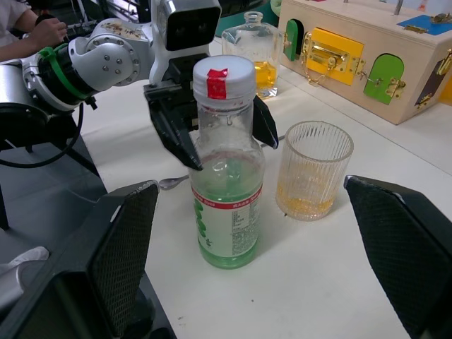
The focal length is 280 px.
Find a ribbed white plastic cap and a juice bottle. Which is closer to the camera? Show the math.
Ribbed white plastic cap: pixel (224, 78), depth ≈ 15.6 cm
Juice bottle: pixel (227, 205), depth ≈ 21.4 cm
Depths: 15.6 < 21.4
Closer: ribbed white plastic cap
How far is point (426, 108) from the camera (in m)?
0.486
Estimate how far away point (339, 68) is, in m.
0.493
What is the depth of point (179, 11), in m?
0.186
